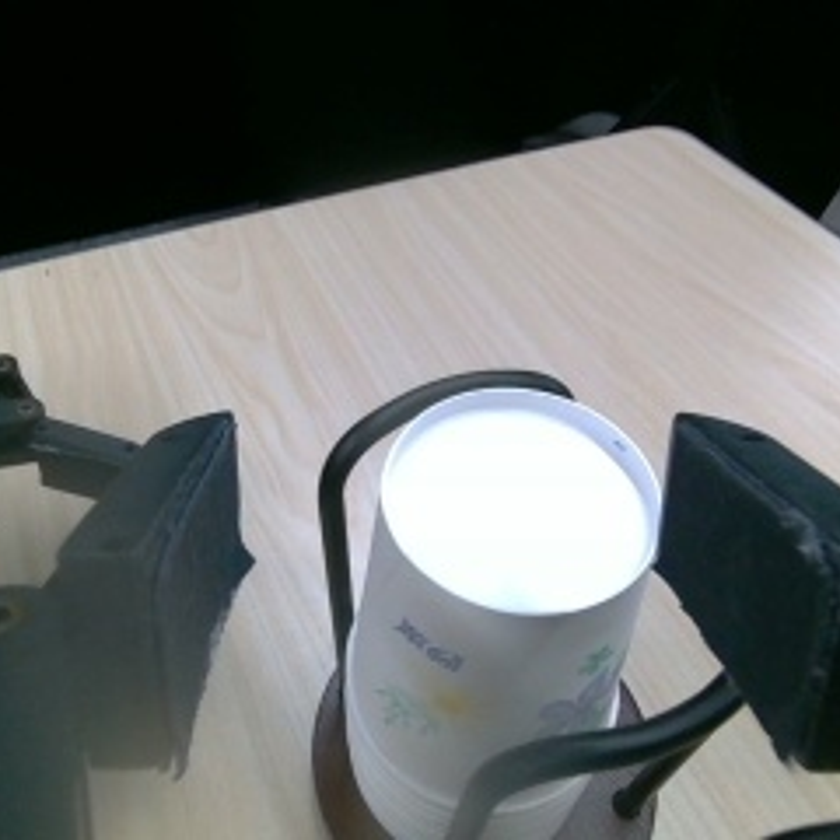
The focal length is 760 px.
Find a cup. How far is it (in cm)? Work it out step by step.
Location: (516, 516)
Endpoints: (366, 593), (623, 646)
Span in the image = √((623 - 366)² + (646 - 593)²) = 262 px
Actual span ≈ 5.2 cm
Distance = focal length × actual span / span in the image = 760 × 5.2 / 262 = 15.1 cm
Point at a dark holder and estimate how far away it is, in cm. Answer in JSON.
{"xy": [635, 754], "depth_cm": 12.3}
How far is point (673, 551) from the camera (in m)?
0.099
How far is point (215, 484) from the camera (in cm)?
8.8
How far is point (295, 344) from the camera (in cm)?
37.9
